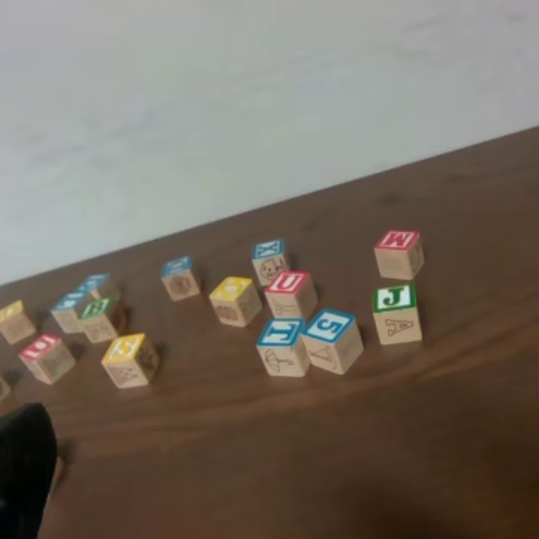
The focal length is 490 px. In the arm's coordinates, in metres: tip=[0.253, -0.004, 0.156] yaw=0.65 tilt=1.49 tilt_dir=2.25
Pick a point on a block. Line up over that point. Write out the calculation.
Block: at (331, 334)
Going straight down, the gripper lands: below the image
Gap right in the image ≈ -0.012 m
Gap up in the image ≈ 0.200 m
Image right, in the arm's axes = (cos(yaw), sin(yaw)) = (cos(0.65), sin(0.65)) = (0.796, 0.605)
Image up, in the arm's axes = (-sin(yaw), cos(yaw)) = (-0.605, 0.796)
Move = gap right × image right + gap up × image up = -0.012 × (0.796, 0.605) + 0.200 × (-0.605, 0.796) = (-0.131, 0.152) m
Goal = tip + move = (0.253, -0.004) + (-0.131, 0.152) = (0.122, 0.148) m
Distance to move = √((-0.131)² + 0.152²) = 0.201 m
Lined up to begin with (within 0.02 m)? 0.201 ≥ 0.02, so no
